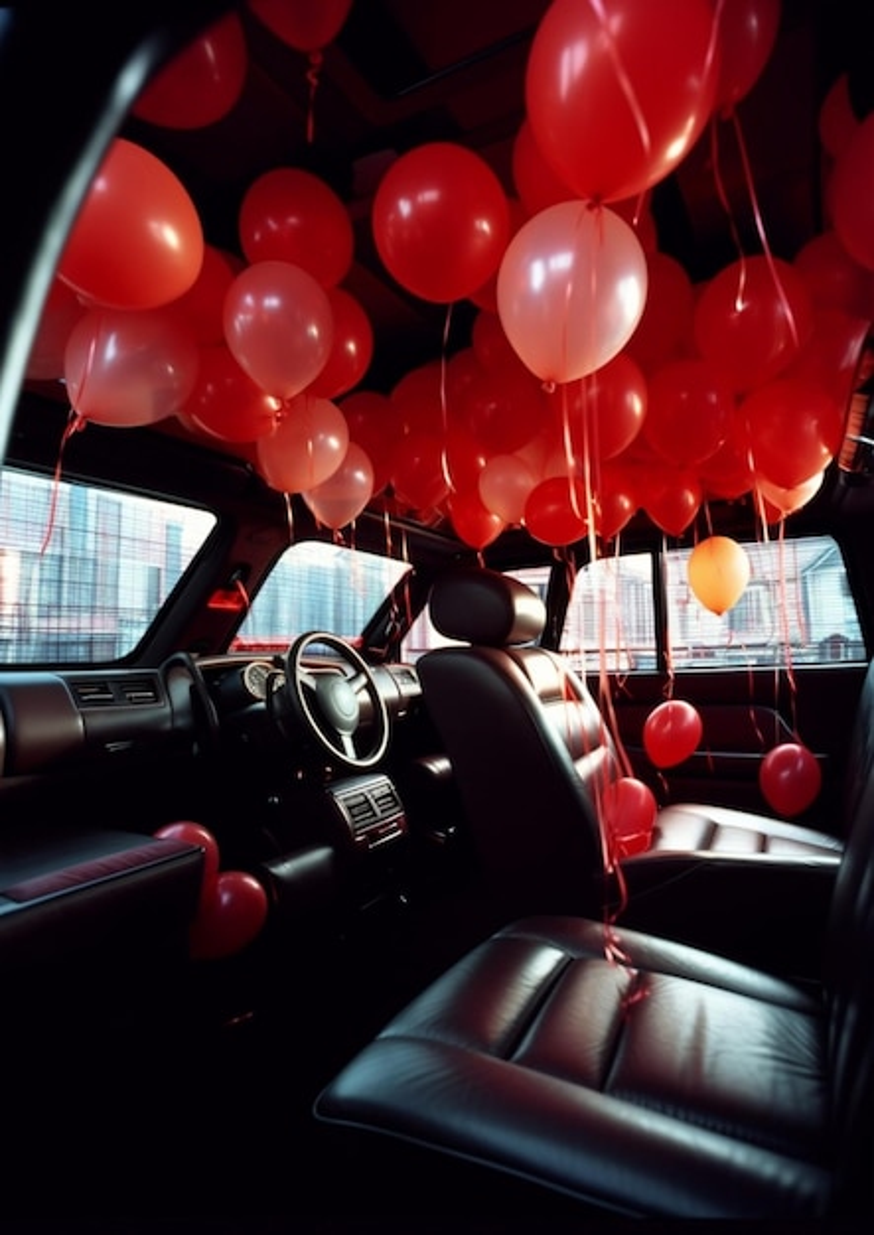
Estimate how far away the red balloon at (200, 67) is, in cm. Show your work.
Endpoints: (133, 114), (240, 20)
Real span ≈ 25.4 cm
Span in the image = √((240 - 133)² + (114 - 20)²) = 142 px
Focal length ≈ 640 px
Distance = focal length · real span / span in the image = 640 · 25.4 / 142 = 114.5 cm
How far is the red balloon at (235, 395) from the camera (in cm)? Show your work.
Endpoints: (197, 379), (273, 421)
Real span ≈ 23.9 cm
Span in the image = √((273 - 197)² + (421 - 379)²) = 87 px
Distance = focal length · real span / span in the image = 640 · 23.9 / 87 = 175.8 cm
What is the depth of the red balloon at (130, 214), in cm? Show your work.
Endpoints: (159, 159), (92, 304)
Real span ≈ 29.1 cm
Span in the image = √((159 - 92)² + (304 - 159)²) = 160 px
Distance = focal length · real span / span in the image = 640 · 29.1 / 160 = 116.4 cm
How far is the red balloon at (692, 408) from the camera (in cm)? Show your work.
Endpoints: (687, 361), (687, 468)
Real span ≈ 32.1 cm
Span in the image = 468 - 361 = 107 px
Distance = focal length · real span / span in the image = 640 · 32.1 / 107 = 192.0 cm
